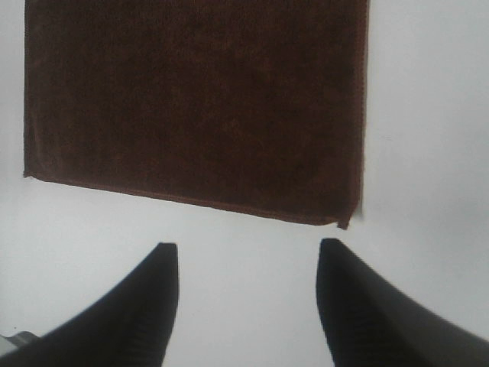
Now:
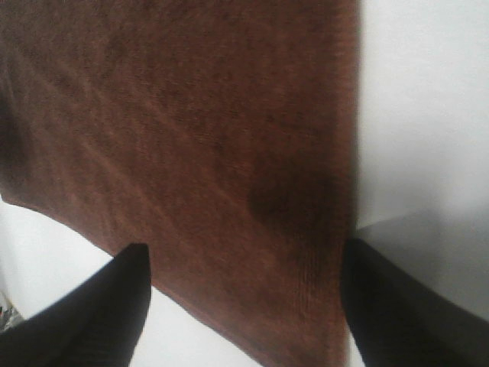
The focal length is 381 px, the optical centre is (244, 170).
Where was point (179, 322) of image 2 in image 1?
[231, 225]
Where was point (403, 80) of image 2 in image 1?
[390, 14]
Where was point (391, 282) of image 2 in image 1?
on the gripper
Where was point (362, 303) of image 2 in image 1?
on the gripper
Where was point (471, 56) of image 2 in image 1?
out of view
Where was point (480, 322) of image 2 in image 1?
on the gripper
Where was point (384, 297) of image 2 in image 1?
on the gripper
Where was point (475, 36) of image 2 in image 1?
out of view
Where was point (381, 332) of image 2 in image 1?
on the gripper
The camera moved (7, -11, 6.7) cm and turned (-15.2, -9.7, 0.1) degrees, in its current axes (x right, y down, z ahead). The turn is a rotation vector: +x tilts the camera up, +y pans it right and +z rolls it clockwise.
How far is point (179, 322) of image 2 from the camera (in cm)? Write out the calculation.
In image 1: (231, 225)
Lens distortion: small
Corrected for the turn = (231, 225) rotated by (15.2, 9.7, -0.1) degrees = (296, 123)
Disparity in y = 123 − 322 = -199 px
Pixels from centre = 123 − 170 = -47 px
Depth = (focal length × move down − pixels from centre × move ahead) ÷ disparity = (381 × (-11) − (-47) × 6.7) ÷ (-199) = (-4191 − (-314.9)) ÷ (-199) = -3876.1 ÷ (-199) = 19.5 cm
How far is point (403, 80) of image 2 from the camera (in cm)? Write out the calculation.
In image 1: (390, 14)
Lens distortion: small
Corrected for the turn = (390, 14) rotated by (15.2, 9.7, -0.1) degrees = (505, -147)
Disparity in y = -147 − 80 = -227 px
Pixels from centre = -147 − 170 = -317 px
Depth = (focal length × move down − pixels from centre × move ahead) ÷ disparity = (381 × (-11) − (-317) × 6.7) ÷ (-227) = (-4191 − (-2123.9)) ÷ (-227) = -2067.1 ÷ (-227) = 9.1 cm
